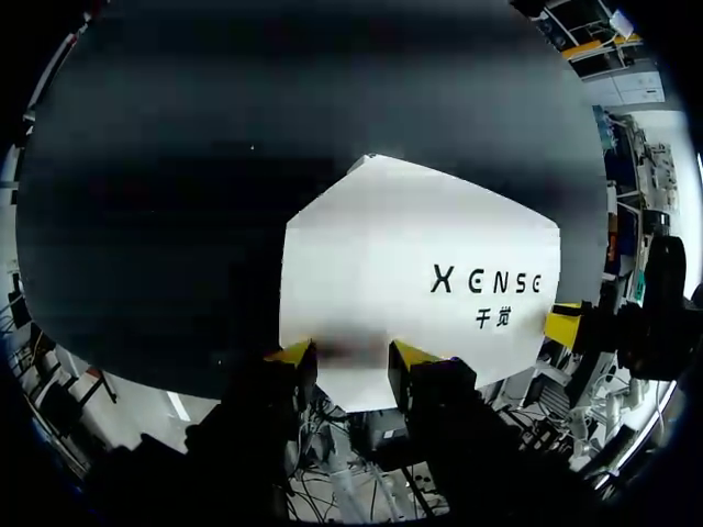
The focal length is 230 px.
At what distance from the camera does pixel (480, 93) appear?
15.7 cm
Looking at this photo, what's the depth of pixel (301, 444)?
75.5 cm
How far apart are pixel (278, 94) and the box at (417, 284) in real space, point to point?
14.7 cm
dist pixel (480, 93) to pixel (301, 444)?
119.8 cm
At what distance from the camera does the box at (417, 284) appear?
11.4 cm
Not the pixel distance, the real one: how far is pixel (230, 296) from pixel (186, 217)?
5.9 cm
